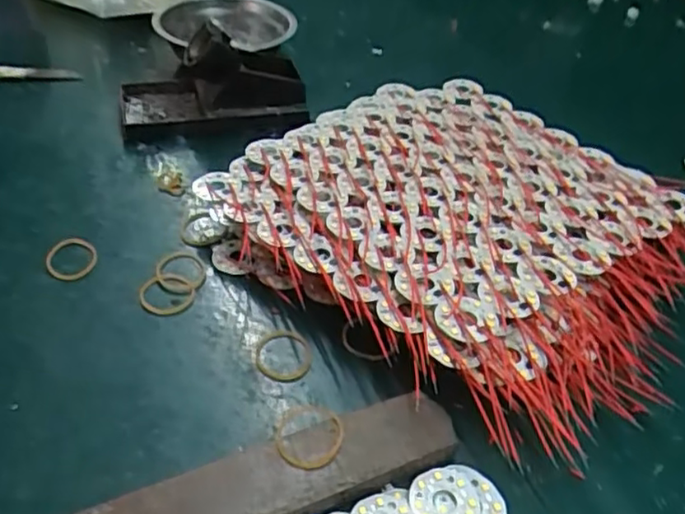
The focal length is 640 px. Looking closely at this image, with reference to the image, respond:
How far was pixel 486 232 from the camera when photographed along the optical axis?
1.248 ft

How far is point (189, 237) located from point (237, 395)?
5.05 inches

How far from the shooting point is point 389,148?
1.457 feet

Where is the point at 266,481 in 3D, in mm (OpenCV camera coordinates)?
(-33, 98, 279)

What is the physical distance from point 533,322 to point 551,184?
5.01 inches

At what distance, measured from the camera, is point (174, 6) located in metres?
0.606

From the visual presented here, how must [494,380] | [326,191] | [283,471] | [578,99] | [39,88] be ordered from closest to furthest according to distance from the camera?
[283,471] < [494,380] < [326,191] < [39,88] < [578,99]

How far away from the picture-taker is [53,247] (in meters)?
0.384

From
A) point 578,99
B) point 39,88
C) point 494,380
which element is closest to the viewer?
point 494,380

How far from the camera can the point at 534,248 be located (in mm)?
373

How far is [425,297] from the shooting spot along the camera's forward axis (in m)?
0.333

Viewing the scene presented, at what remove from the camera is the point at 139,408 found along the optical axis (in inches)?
12.38

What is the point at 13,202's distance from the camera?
0.414 meters

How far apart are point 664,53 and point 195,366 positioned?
670mm

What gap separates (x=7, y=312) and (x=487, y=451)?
270 mm

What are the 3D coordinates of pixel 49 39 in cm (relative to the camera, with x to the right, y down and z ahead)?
(-31.3, -23.2, 66.8)

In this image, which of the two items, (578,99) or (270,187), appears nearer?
(270,187)

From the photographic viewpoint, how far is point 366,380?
351mm

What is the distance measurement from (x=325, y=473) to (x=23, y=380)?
0.162 metres

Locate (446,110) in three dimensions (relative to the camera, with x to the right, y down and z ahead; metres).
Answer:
(0.079, -0.112, 0.495)

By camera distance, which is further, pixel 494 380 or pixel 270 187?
pixel 270 187

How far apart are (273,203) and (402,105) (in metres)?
0.158

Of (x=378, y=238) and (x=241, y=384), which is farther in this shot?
(x=378, y=238)
